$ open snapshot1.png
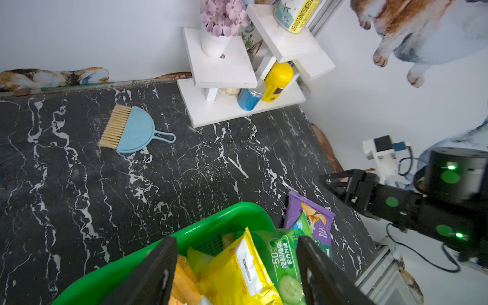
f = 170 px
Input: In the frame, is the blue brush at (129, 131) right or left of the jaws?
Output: left
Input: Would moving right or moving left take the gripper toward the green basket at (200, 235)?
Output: left
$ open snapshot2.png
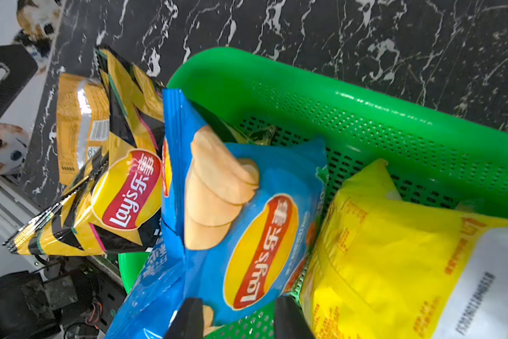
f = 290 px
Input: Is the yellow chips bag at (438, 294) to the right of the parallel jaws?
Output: yes
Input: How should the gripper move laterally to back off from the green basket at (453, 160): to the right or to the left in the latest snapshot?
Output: left
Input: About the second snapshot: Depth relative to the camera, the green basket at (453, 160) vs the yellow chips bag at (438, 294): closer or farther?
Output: farther
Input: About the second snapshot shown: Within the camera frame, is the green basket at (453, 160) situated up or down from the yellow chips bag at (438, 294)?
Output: up
